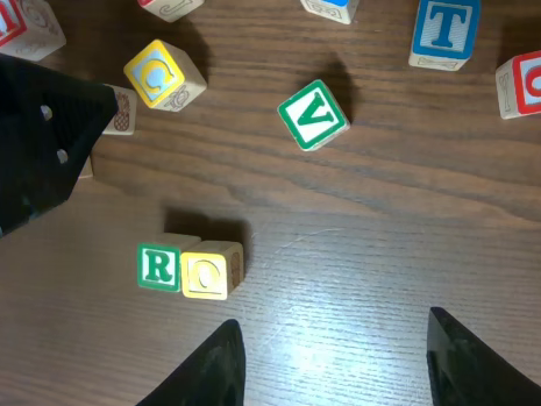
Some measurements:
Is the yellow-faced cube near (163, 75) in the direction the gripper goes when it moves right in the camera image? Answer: No
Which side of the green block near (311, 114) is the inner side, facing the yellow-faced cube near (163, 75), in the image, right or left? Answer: Left
